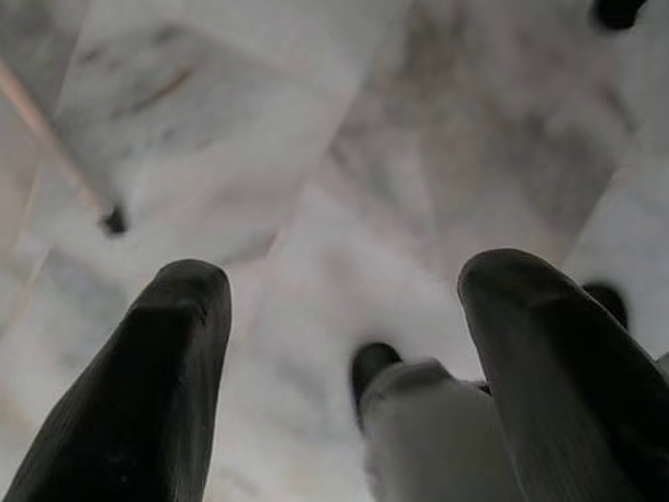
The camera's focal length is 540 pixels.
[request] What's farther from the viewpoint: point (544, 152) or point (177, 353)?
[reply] Point (544, 152).
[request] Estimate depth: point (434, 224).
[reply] 26 inches.
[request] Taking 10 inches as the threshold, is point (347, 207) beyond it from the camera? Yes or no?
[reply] Yes.
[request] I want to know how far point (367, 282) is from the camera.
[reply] 26 inches.
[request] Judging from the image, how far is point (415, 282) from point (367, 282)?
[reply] 2 inches.
